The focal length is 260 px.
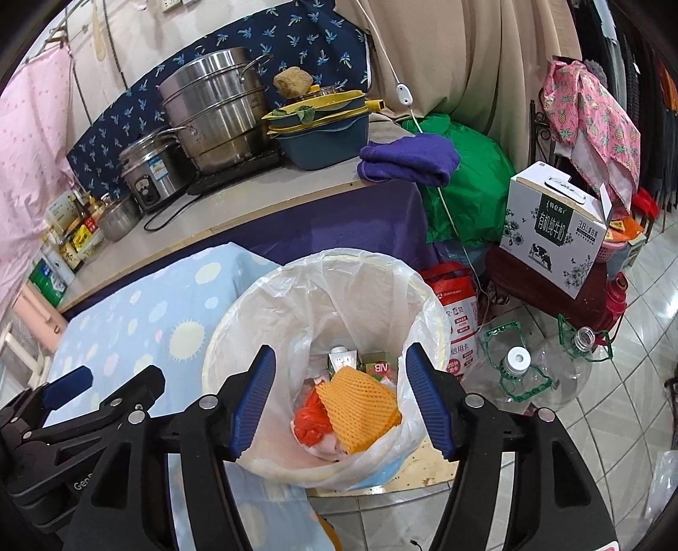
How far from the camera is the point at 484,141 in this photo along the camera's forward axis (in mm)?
659

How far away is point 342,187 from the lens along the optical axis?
1.445 feet

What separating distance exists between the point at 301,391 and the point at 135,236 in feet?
2.28

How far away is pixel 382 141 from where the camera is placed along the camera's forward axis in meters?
0.58

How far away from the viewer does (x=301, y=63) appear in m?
0.65

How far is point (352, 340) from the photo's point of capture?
40.0 centimetres

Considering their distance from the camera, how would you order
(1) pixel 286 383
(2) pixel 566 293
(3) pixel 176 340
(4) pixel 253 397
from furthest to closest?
(2) pixel 566 293 > (1) pixel 286 383 > (3) pixel 176 340 > (4) pixel 253 397

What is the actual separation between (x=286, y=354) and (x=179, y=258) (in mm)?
329

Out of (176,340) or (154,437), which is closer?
(154,437)

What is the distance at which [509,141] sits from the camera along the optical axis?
2.315ft

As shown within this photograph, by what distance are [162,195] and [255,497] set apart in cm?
85.2

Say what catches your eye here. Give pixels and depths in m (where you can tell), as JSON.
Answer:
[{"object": "clear plastic bag", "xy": [339, 263]}, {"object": "orange foam net", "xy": [355, 407]}, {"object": "milk carton box", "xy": [555, 229], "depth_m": 0.441}, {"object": "red bag", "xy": [456, 306], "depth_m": 0.751}, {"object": "green sack", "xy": [465, 191], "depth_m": 0.549}, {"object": "red-orange plastic bag", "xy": [306, 424], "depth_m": 0.308}]

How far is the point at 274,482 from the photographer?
9.54 inches

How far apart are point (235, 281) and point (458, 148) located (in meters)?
0.65

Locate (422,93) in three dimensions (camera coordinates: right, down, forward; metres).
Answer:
(0.256, -0.600, 0.629)

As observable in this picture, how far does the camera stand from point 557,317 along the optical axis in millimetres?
471

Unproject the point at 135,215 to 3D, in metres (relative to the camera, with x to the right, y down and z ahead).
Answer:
(-0.729, -0.246, 0.699)

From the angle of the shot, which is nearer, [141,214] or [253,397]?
[253,397]
